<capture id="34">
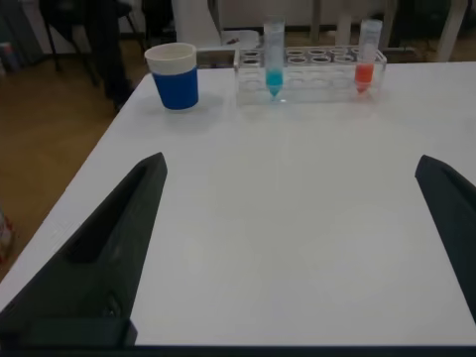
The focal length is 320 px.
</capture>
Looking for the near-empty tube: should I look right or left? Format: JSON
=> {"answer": "right"}
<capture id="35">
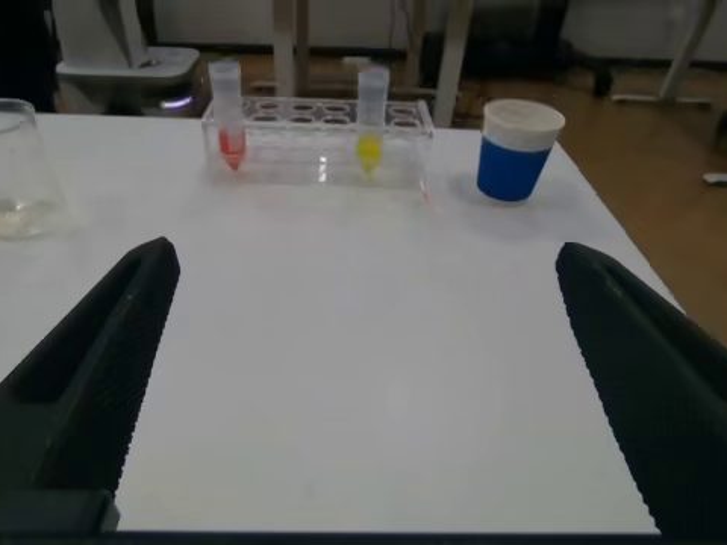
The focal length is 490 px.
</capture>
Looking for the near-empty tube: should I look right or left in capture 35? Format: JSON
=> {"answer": "left"}
